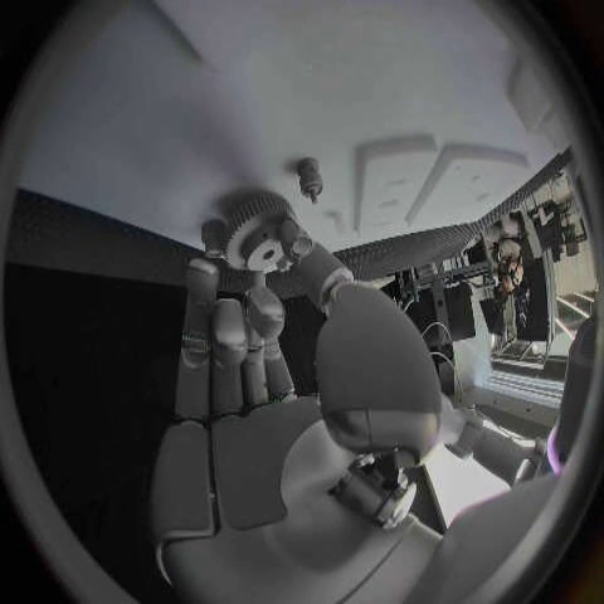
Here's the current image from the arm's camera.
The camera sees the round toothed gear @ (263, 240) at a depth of 11 centimeters.
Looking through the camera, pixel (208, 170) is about 8 centimeters away.
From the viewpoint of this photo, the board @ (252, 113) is 6 centimeters away.
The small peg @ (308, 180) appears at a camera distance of 9 centimeters.
